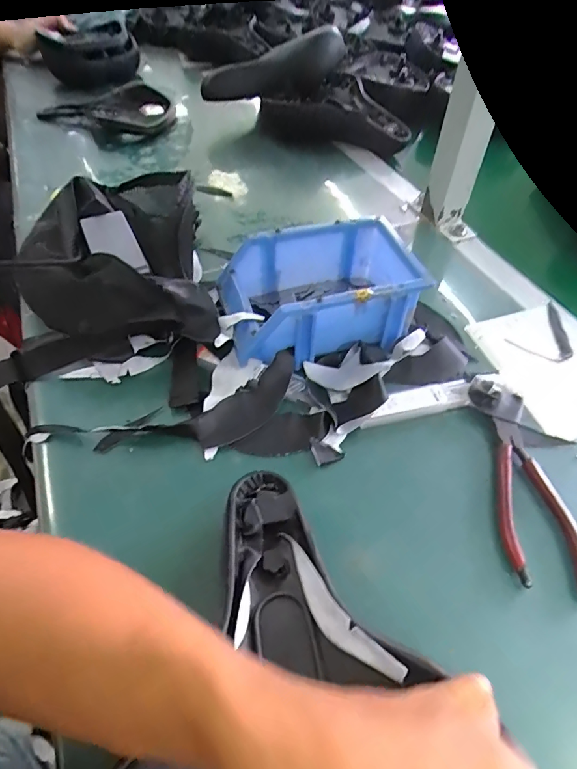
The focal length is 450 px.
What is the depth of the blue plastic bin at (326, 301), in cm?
43.9
